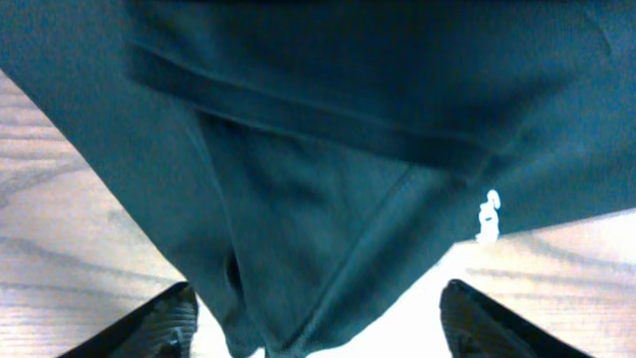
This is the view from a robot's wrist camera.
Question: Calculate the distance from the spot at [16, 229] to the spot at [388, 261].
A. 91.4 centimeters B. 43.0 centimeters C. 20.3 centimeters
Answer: C.

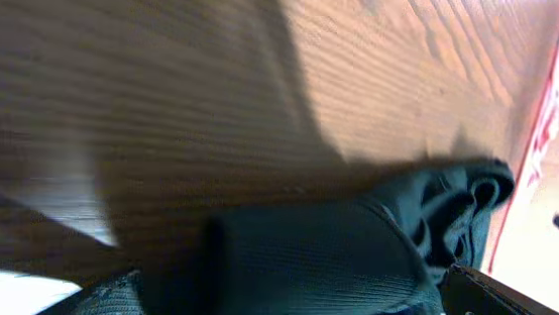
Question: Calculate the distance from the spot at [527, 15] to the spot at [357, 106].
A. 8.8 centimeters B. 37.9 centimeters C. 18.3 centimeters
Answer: B.

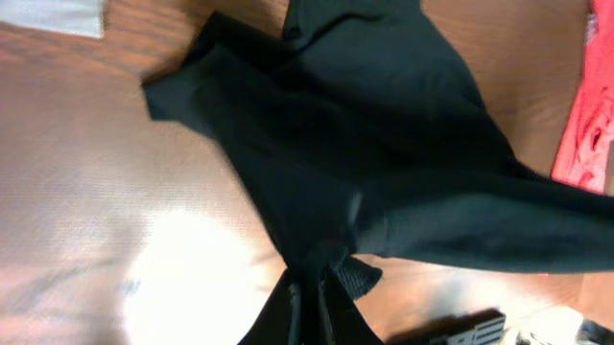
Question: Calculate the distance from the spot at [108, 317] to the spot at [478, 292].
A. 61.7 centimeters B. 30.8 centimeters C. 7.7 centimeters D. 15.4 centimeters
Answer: A.

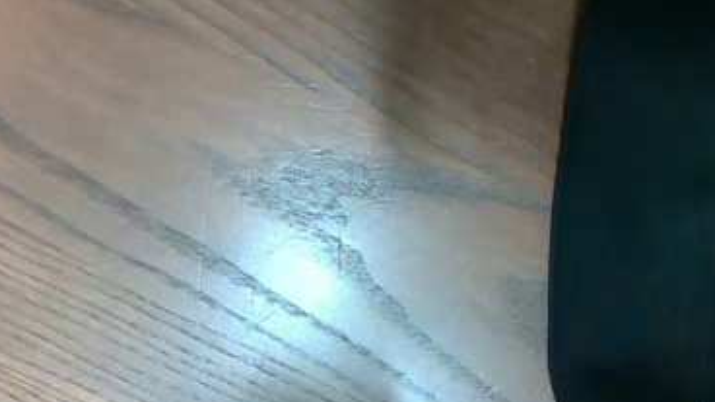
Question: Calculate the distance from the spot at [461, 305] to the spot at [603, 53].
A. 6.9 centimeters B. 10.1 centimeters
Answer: B.

